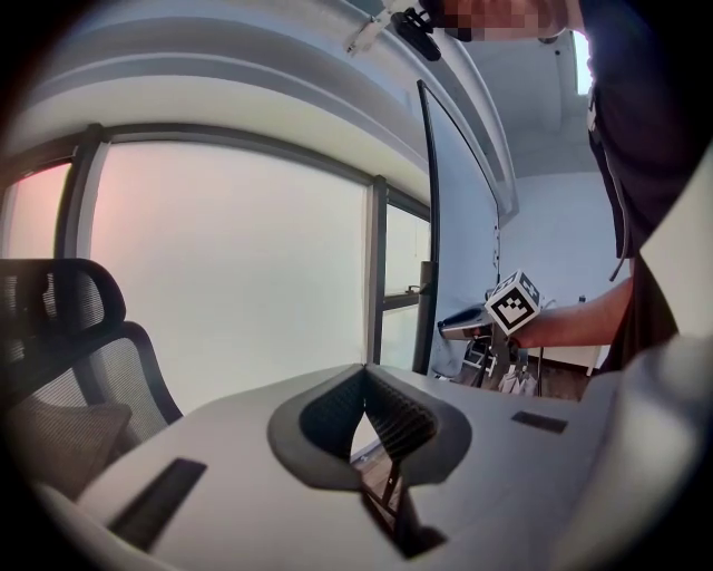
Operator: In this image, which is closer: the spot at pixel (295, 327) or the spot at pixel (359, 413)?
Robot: The spot at pixel (359, 413) sits closer.
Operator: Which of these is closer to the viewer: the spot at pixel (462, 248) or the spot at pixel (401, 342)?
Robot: The spot at pixel (462, 248) is closest.
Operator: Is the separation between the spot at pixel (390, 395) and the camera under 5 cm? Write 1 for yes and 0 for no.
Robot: 0
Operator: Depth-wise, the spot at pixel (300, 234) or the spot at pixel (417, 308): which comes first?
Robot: The spot at pixel (300, 234).
